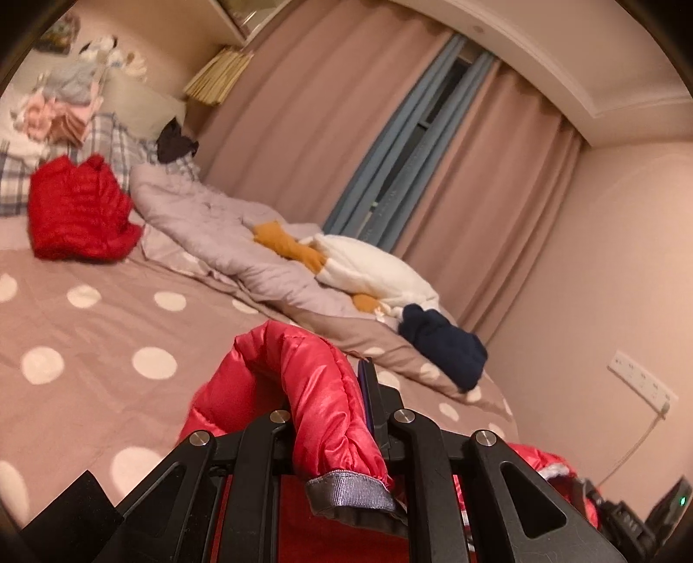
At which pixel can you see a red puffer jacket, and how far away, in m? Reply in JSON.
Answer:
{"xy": [321, 399], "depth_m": 0.081}

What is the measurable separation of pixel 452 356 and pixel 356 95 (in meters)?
1.411

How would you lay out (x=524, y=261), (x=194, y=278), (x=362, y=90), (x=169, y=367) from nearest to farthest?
(x=169, y=367) < (x=194, y=278) < (x=362, y=90) < (x=524, y=261)

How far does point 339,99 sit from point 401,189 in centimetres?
63.8

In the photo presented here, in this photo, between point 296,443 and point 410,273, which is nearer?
point 296,443

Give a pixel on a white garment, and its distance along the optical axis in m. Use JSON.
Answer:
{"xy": [373, 269], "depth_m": 0.841}

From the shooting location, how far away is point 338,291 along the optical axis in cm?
84.8

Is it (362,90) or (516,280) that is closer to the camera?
(362,90)

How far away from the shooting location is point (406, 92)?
3.810ft

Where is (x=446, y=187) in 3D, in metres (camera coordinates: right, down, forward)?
(0.548, -0.596, 1.302)

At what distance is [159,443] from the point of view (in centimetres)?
20.5

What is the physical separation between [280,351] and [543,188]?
74.69 inches

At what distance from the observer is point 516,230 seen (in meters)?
1.374

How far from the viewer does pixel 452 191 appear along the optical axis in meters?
1.306

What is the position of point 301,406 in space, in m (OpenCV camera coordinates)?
(-0.014, 0.034, 0.079)

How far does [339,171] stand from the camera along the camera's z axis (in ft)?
4.352

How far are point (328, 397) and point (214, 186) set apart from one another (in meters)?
1.621

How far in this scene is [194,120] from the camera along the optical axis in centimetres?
119.8

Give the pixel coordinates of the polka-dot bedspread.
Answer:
(87, 347)

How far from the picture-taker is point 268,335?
0.110m
